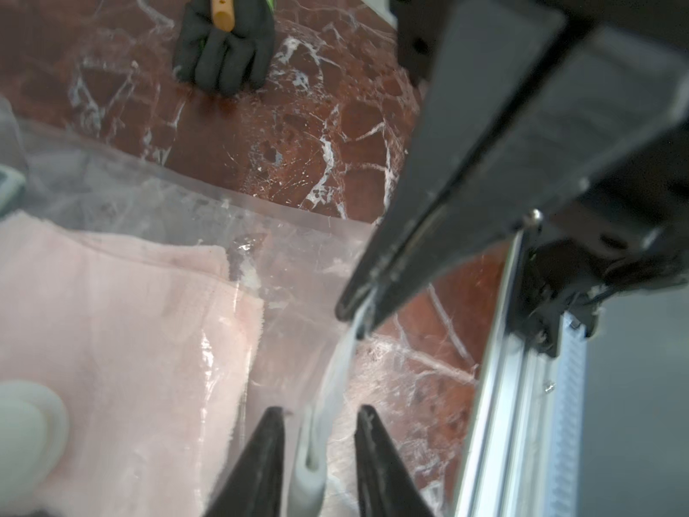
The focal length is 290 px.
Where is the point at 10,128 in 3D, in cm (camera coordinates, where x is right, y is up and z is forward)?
(-27.4, 10.0, 21.3)

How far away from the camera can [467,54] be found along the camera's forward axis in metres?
0.063

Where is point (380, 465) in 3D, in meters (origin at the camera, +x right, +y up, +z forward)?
(0.008, -0.046, 0.070)

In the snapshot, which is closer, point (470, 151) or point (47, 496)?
point (470, 151)

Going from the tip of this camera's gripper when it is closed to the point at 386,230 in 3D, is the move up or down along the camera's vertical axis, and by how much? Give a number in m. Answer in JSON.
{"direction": "up", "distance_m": 0.056}

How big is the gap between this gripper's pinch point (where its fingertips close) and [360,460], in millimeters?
18

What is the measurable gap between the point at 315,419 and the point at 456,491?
26.2 cm

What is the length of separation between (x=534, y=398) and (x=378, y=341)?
0.639 ft

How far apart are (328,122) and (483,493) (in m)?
0.394

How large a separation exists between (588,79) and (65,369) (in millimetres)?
245

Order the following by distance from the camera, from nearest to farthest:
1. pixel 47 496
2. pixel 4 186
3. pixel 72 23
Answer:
pixel 47 496, pixel 4 186, pixel 72 23

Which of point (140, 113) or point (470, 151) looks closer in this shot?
point (470, 151)

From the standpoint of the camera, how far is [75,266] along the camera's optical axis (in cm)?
17.4

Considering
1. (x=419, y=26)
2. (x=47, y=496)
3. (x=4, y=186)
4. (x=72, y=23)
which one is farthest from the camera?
(x=72, y=23)

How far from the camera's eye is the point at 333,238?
11.91 inches

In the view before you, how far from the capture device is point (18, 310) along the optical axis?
0.153 meters

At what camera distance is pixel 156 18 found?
300mm

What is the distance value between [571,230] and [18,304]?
27.7 cm

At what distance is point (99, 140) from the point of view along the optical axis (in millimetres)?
238

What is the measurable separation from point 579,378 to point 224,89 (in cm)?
51.1

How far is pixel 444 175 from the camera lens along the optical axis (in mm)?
68

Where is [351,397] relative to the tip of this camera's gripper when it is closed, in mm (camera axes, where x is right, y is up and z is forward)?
(13, -65, 164)

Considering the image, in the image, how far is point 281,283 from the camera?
0.870ft

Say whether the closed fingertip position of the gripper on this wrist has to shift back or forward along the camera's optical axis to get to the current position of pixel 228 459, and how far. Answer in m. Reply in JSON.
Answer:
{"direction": "forward", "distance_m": 0.111}

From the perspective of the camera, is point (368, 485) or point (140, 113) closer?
point (368, 485)

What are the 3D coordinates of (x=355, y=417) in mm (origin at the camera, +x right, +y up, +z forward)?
(8, -130, 254)

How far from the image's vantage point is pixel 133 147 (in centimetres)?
24.8
